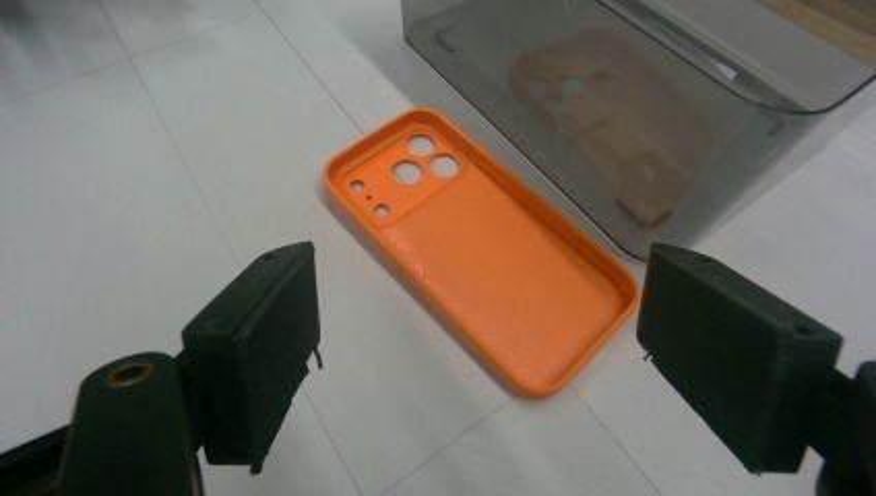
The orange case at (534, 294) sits 20.7 cm from the camera.
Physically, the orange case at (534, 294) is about 15.6 cm in length.
